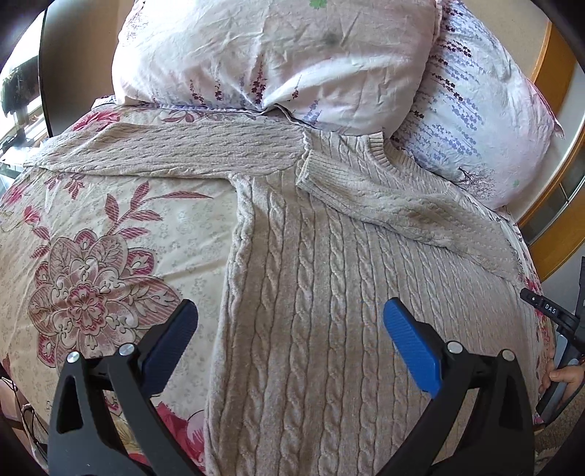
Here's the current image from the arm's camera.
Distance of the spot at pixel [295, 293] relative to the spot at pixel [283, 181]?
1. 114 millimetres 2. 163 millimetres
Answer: 1
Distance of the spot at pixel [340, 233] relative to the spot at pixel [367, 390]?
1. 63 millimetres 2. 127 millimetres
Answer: 2
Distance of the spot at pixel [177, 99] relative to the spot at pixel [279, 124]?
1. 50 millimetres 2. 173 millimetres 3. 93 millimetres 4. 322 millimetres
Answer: 2
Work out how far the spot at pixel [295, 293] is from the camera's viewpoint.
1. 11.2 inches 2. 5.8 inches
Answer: 2
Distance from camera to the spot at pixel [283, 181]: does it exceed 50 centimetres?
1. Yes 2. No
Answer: 2
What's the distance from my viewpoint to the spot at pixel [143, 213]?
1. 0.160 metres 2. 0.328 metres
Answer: 1
